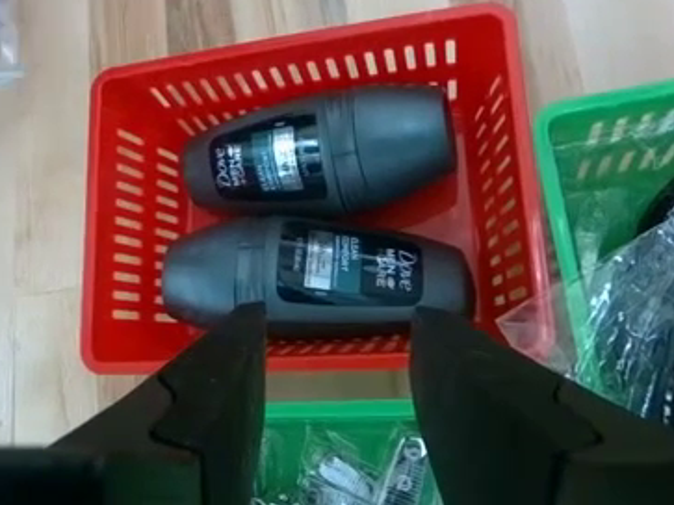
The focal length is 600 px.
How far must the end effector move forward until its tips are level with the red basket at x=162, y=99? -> 14.6 cm
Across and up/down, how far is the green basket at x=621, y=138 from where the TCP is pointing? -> 9.6 cm to the right, 1.4 cm up
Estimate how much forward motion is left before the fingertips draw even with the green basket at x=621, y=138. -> 9.0 cm
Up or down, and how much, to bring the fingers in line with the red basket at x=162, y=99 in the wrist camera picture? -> 1.7 cm up
